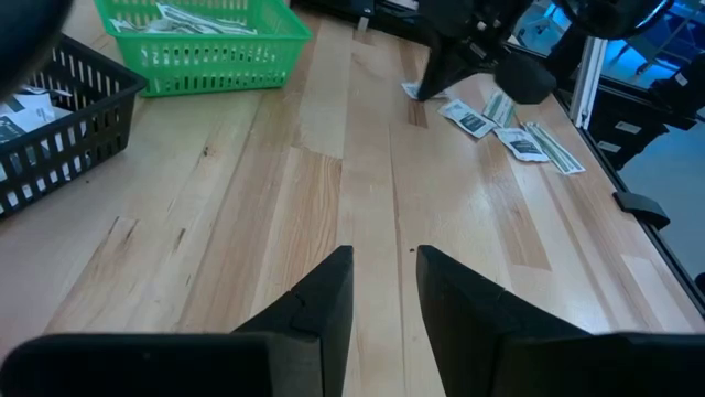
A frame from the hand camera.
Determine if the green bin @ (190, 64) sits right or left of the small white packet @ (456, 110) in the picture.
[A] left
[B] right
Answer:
A
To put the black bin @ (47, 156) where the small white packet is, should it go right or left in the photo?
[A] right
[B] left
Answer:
A
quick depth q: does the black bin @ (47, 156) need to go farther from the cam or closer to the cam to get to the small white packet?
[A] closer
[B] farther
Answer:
B
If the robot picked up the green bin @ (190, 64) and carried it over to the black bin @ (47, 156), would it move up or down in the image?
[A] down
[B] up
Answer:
A
